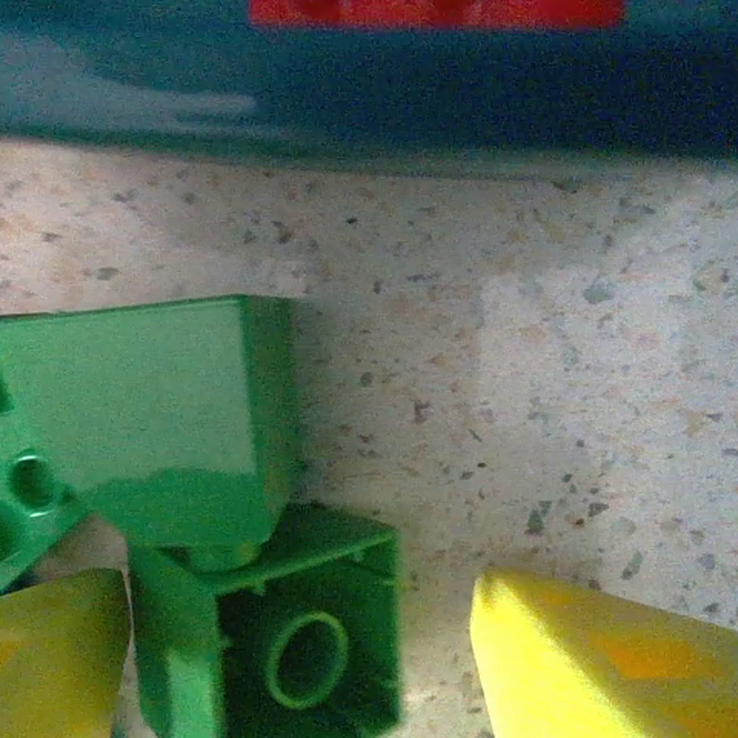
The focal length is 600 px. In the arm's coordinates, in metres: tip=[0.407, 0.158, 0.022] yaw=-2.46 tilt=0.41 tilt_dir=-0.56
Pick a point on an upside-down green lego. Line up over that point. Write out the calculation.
Upside-down green lego: pixel (303, 655)
Going straight down, the gripper lands at: (298, 598)
Gap right in the picture: about 0.002 m
Gap up in the picture: about -0.005 m
Picture right, in the arm's axes = (cos(yaw), sin(yaw)) = (cos(-2.46), sin(-2.46)) = (-0.777, -0.630)
Picture up, in the arm's axes = (-sin(yaw), cos(yaw)) = (0.630, -0.777)
Move = gap right * picture right + gap up * picture up = 0.002 * (-0.777, -0.630) + (-0.005) * (0.630, -0.777) = (-0.005, 0.003) m
Goal = tip + move = (0.407, 0.158) + (-0.005, 0.003) = (0.402, 0.161) m
Length of the move = sqrt((-0.005)^2 + 0.003^2) = 0.006 m
Lined up before the move (within 0.02 m)? 0.006 < 0.02, so yes
